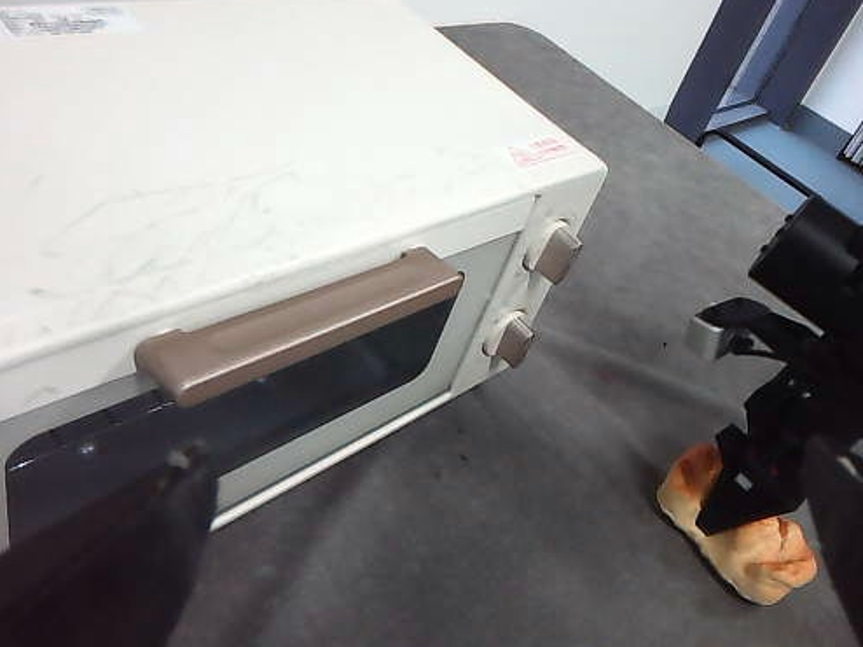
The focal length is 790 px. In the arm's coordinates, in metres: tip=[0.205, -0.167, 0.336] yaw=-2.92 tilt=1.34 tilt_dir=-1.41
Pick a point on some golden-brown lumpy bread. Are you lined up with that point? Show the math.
Golden-brown lumpy bread: at (739, 534)
Spot straight below the gripper: below the picture
Error right in the picture ≈ 0.223 m
Error up in the picture ≈ 0.235 m
Picture right, in the arm's axes = (cos(yaw), sin(yaw)) = (cos(-2.92), sin(-2.92)) = (-0.976, -0.220)
Picture up, in the arm's axes = (-sin(yaw), cos(yaw)) = (0.220, -0.976)
Move = error right · picture right + error up · picture up = 0.223 · (-0.976, -0.220) + 0.235 · (0.220, -0.976) = (-0.166, -0.278) m
New position = tip + move = (0.205, -0.167) + (-0.166, -0.278) = (0.039, -0.445) m
Length of the move = √((-0.166)² + (-0.278)²) = 0.324 m
Lined up (within 0.02 m)? 0.324 ≥ 0.02, so no
